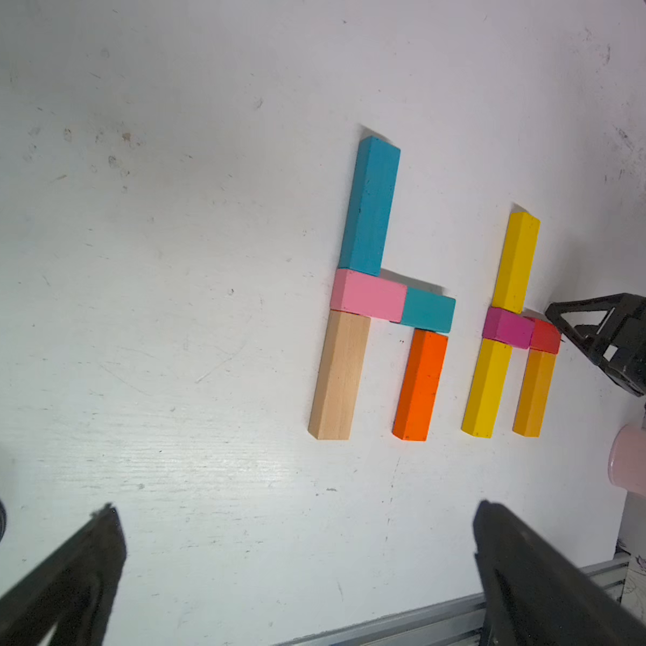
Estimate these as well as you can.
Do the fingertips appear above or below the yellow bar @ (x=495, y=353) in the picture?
Below.
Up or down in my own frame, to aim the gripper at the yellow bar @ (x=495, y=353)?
Down.
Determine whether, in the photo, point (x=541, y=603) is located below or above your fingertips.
Below.
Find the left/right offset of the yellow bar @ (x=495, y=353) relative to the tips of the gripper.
Right 18.7 cm.
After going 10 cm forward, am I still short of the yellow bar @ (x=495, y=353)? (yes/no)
Yes.
